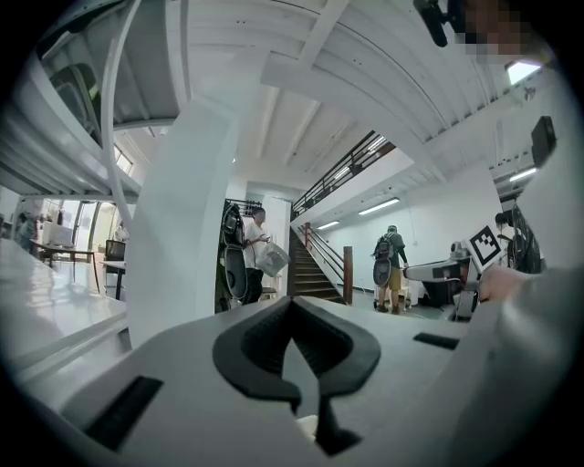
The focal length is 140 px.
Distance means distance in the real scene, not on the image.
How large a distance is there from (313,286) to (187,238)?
3.307 meters

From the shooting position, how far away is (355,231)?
15.273 ft

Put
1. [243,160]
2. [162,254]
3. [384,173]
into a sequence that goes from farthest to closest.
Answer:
[243,160], [384,173], [162,254]

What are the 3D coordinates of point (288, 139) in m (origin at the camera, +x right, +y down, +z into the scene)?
(-0.042, -4.199, 5.606)

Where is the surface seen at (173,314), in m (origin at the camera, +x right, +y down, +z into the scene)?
(-0.309, 0.224, 0.268)

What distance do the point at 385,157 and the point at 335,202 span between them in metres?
1.816

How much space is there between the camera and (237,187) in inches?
264.78

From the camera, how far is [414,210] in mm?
2732

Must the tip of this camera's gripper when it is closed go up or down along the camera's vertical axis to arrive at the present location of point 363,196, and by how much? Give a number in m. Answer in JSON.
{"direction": "up", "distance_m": 0.897}

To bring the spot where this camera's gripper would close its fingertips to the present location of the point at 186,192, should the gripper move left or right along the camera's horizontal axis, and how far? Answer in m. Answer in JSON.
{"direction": "left", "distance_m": 0.299}

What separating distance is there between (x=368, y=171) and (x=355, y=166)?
892 millimetres

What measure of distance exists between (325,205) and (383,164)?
2217 mm

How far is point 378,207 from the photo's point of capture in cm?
319.7

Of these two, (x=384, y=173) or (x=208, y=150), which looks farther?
(x=384, y=173)

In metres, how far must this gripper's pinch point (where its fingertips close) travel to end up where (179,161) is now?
0.485

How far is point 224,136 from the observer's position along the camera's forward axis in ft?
1.310

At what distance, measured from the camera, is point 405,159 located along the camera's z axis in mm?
1781

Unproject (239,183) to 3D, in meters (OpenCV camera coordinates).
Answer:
(-2.632, -2.470, 6.773)

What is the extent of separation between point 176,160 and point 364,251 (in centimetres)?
486.9

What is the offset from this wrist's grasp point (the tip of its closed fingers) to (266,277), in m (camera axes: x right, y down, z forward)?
(-0.475, 0.911, 2.598)

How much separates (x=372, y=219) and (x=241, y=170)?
21.530 ft

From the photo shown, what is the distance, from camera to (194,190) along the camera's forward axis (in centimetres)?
33.9

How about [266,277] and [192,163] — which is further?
[266,277]

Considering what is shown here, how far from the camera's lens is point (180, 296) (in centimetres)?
28.7

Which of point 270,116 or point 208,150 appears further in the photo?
point 270,116

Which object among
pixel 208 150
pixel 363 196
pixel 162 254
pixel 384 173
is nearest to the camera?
pixel 162 254

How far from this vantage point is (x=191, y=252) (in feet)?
1.054
